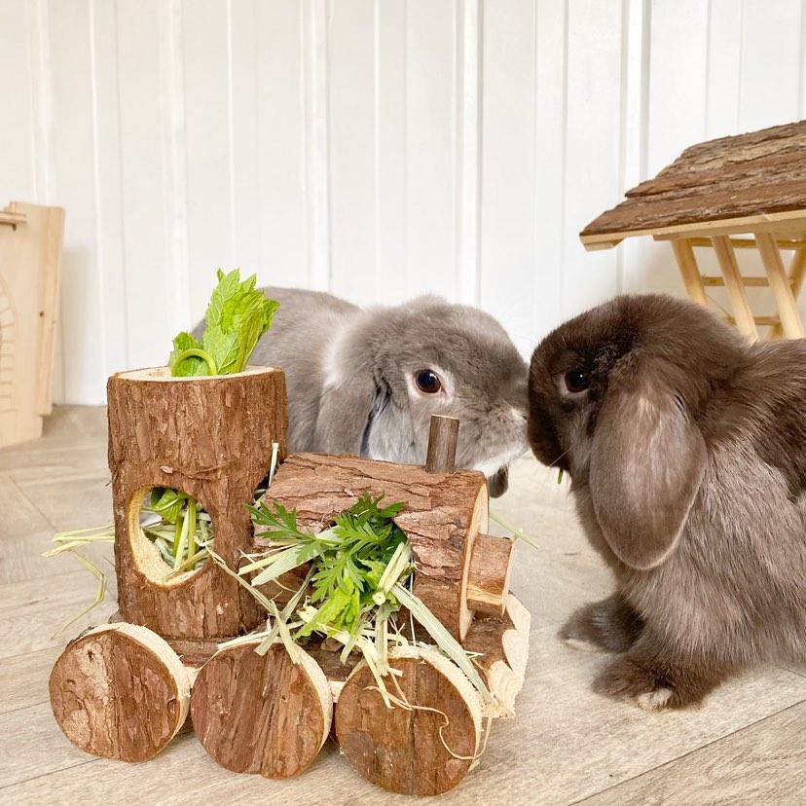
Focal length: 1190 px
- width of the wooden toy train at pixel (213,608)?
(1) 168 millimetres (2) 91 millimetres
- 1
- Find the true width of the bark-covered log at pixel (195,464).
(1) 56 millimetres (2) 94 millimetres
- 1
- how wide would u say the small wooden peg at pixel (442,444) is
No need to be exact.
- 11 millimetres
- How far does the bark-covered log at pixel (195,464) extend at its longest?
(1) 104 millimetres (2) 62 millimetres
- 1
